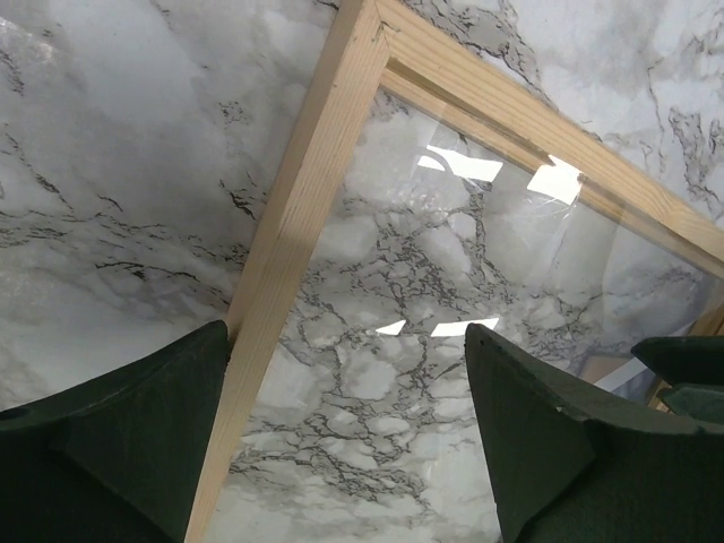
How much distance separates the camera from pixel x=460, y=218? 7.7 inches.
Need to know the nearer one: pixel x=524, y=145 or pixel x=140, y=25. Pixel x=140, y=25.
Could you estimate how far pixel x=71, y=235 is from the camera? 5.2 inches.
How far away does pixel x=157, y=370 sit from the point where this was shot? 4.0 inches.
